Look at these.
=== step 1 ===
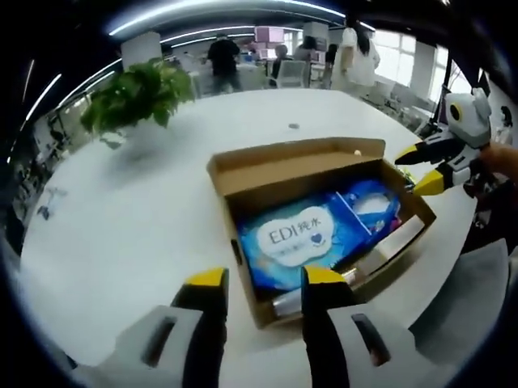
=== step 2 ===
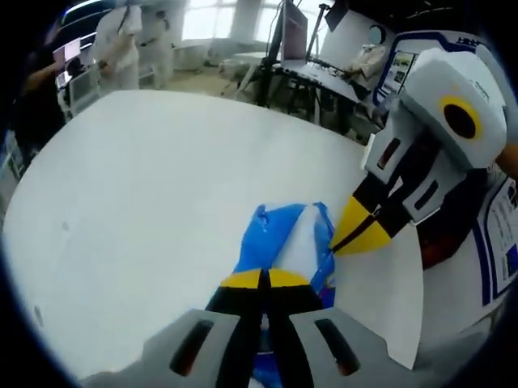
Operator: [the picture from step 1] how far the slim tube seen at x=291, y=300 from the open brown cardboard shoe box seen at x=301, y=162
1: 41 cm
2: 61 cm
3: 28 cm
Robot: 3
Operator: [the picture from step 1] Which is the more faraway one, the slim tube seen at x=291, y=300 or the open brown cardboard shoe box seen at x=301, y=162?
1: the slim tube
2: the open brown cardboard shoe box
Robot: 2
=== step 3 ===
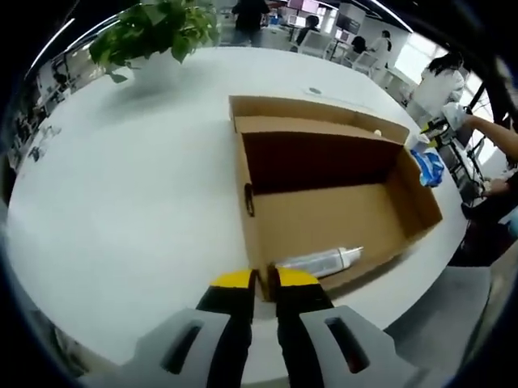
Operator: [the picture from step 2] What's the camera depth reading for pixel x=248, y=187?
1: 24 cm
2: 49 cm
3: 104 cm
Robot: 1
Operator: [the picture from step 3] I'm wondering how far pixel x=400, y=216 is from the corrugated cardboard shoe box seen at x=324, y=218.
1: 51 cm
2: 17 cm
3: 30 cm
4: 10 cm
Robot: 2
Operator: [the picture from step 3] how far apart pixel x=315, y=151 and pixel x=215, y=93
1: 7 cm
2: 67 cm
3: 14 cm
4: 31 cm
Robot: 4
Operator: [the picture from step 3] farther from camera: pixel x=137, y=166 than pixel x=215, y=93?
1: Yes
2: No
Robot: 2
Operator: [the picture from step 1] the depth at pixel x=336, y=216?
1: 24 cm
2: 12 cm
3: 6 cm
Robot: 1
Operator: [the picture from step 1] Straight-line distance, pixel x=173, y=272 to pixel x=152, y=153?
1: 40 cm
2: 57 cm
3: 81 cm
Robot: 1
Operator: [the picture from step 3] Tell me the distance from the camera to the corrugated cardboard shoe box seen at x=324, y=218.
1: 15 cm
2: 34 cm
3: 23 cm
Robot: 3
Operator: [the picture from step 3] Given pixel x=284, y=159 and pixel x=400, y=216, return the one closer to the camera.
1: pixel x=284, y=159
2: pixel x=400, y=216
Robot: 1
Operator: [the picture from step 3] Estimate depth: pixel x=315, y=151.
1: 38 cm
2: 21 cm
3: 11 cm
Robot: 2
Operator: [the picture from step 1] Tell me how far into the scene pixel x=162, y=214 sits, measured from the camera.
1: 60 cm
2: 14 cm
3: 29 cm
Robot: 3
